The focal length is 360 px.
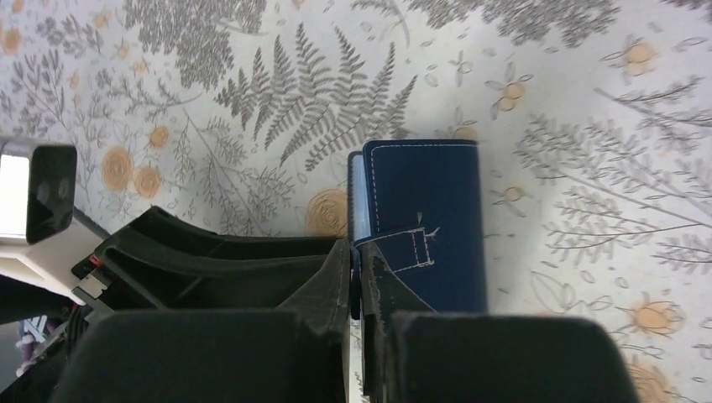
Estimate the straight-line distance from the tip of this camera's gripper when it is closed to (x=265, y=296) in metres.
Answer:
0.062

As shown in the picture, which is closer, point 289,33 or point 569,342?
point 569,342

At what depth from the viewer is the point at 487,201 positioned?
8.21 inches

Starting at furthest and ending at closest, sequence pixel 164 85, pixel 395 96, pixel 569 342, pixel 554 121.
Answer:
1. pixel 164 85
2. pixel 395 96
3. pixel 554 121
4. pixel 569 342

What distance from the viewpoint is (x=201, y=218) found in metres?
0.282

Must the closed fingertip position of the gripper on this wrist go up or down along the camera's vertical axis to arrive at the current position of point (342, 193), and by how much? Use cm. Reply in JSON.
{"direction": "up", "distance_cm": 2.6}

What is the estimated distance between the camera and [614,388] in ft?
0.098

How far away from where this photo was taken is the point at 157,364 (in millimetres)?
31

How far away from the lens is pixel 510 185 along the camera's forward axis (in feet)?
0.670

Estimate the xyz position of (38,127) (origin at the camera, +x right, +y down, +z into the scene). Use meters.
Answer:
(-0.323, -0.079, 0.361)

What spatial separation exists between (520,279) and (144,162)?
301 millimetres

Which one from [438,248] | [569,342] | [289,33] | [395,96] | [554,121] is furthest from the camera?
[289,33]

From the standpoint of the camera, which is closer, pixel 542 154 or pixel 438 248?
pixel 438 248

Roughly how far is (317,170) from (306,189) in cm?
1.6

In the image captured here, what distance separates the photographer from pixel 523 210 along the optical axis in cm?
20.2

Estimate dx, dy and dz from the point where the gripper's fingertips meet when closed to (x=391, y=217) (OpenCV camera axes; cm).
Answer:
(1.6, -1.3, 2.1)

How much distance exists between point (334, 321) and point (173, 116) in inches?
11.27

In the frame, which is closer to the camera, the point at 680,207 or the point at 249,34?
the point at 680,207

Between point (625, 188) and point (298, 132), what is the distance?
0.646 ft

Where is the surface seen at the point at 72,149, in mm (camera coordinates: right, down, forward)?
(-143, -28, 179)

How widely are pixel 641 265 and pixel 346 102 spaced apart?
0.625 feet

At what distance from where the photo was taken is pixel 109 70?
0.326 m

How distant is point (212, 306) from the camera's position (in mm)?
172

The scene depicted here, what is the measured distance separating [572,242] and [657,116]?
0.247 feet

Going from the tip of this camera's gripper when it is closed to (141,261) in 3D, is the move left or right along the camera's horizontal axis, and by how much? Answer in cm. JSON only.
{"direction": "left", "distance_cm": 9.4}

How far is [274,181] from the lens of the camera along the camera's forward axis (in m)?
0.259

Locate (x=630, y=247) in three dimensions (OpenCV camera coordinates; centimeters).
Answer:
(13.8, 2.1, 18.3)
